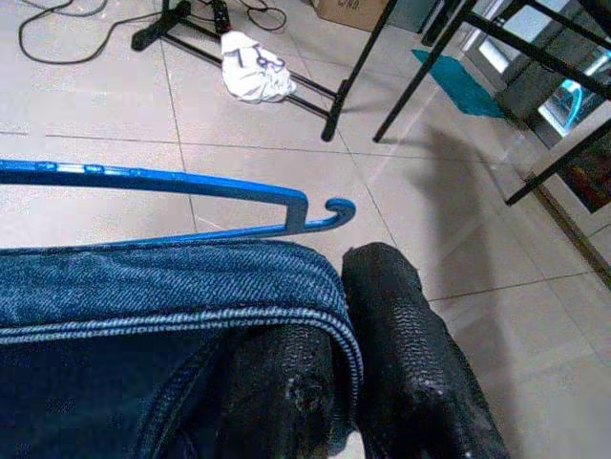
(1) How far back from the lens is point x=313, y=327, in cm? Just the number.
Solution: 6.2
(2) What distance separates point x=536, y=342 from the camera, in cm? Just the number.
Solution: 100.4
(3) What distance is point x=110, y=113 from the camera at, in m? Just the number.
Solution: 0.967
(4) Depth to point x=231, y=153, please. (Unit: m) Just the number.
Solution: 1.024
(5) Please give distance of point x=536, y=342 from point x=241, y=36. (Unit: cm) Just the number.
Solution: 127.3
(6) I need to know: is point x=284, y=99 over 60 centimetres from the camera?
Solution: Yes.
